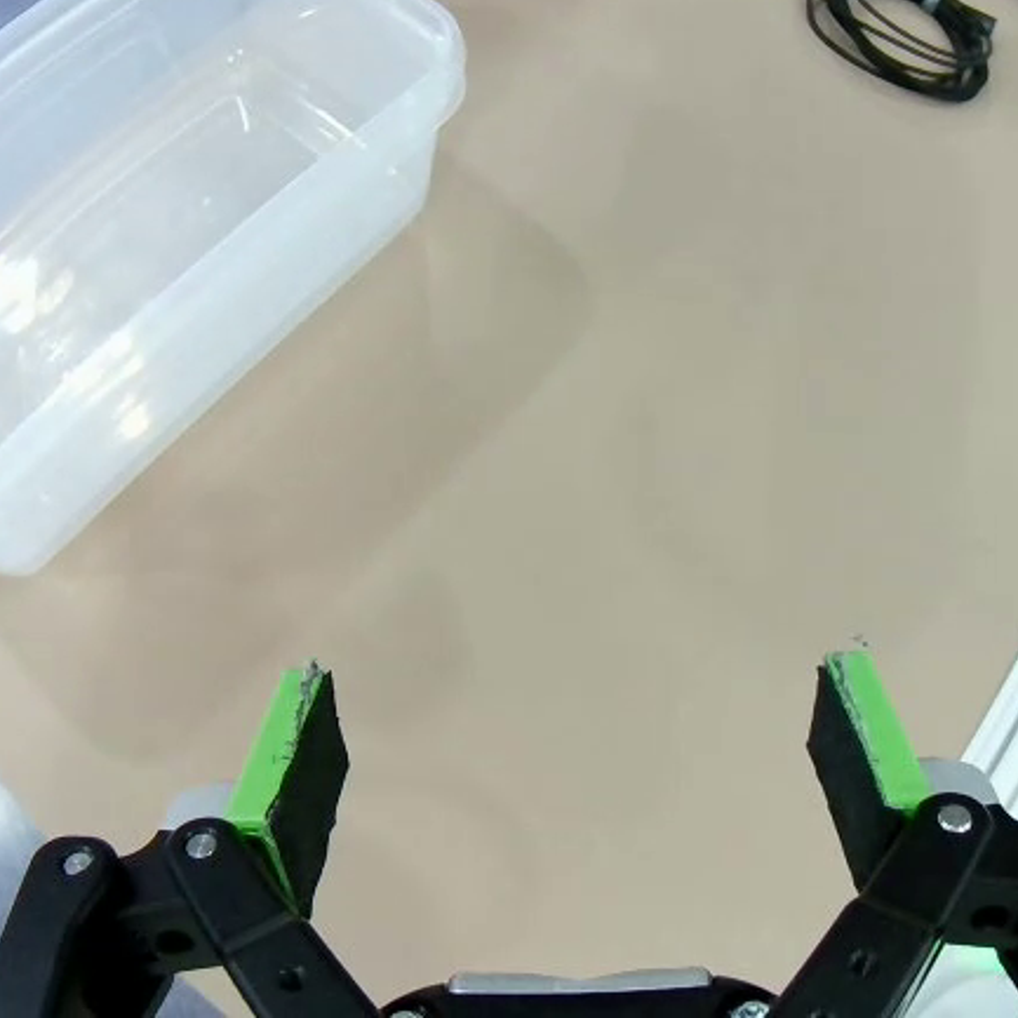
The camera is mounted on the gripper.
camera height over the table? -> 37.5 cm
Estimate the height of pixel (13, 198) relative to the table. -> 2.2 cm
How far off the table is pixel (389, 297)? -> 0.0 cm
